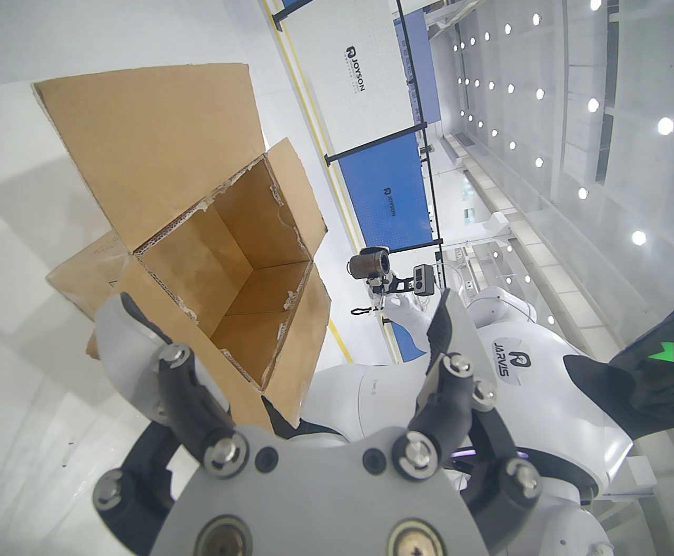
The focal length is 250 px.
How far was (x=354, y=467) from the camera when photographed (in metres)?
0.05

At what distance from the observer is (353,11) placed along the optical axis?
2.10m

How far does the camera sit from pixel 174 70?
20.9cm

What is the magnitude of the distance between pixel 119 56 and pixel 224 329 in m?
1.27

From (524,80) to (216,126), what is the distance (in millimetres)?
7350

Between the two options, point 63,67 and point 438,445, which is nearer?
point 438,445

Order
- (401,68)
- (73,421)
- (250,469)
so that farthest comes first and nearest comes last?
(401,68)
(73,421)
(250,469)

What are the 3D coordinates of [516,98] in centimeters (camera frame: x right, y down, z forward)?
(423.6, -401.2, 511.8)

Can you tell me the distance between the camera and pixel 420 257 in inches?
138.36

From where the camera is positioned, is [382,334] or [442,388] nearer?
[442,388]

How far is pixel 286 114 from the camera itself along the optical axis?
90.12 inches

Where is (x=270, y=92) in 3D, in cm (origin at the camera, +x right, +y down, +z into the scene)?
(-43.4, -160.6, 207.1)

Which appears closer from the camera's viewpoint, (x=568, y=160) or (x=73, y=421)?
(x=73, y=421)

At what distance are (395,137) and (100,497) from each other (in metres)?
3.14

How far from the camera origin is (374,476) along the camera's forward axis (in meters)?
0.05

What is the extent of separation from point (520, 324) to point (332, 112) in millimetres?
2944

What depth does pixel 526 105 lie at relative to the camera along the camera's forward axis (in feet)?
16.18

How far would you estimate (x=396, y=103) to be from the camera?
2.45 m

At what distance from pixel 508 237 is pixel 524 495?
24.381ft

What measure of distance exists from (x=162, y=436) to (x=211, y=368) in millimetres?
198

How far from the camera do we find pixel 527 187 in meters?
5.57

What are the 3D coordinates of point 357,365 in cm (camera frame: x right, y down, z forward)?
(9.7, 23.2, 70.0)

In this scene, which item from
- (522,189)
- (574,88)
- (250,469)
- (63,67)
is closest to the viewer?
(250,469)
